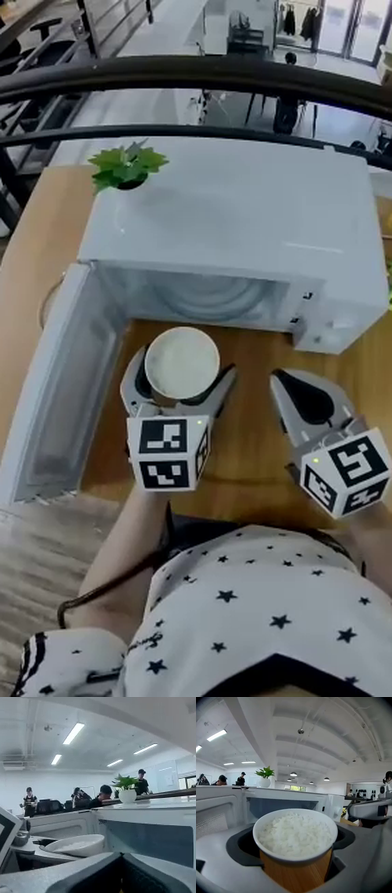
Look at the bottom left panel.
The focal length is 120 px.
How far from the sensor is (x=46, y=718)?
312.2 cm

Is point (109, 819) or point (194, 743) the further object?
point (194, 743)

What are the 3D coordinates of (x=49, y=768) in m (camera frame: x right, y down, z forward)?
(-2.079, -1.098, 5.242)

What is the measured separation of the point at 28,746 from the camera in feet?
14.33

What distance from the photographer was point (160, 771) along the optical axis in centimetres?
446.9

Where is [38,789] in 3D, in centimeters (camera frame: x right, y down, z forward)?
(-243.2, -22.7, 504.9)

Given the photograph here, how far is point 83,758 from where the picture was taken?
5257 mm

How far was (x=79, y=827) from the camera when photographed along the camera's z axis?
0.38 meters

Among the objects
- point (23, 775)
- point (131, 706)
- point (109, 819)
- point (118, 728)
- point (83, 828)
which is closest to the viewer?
point (109, 819)

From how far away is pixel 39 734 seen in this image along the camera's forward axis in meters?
3.81

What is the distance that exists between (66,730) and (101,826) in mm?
4144

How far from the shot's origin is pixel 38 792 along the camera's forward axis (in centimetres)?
503.3

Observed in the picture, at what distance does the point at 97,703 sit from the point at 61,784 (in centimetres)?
434.5

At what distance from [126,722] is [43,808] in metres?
1.71

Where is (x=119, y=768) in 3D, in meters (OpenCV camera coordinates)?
(0.902, -1.145, 5.244)

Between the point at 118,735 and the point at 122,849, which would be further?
the point at 118,735

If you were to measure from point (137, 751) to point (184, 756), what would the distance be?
1.83 metres

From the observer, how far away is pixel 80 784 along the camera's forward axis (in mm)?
5470

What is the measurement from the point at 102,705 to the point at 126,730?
282.6 centimetres

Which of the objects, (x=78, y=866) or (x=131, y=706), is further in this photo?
(x=131, y=706)

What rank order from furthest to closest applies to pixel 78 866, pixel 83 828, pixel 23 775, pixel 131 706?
pixel 23 775 > pixel 131 706 > pixel 83 828 > pixel 78 866

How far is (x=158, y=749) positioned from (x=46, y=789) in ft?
15.73

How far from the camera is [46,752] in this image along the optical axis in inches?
193.64
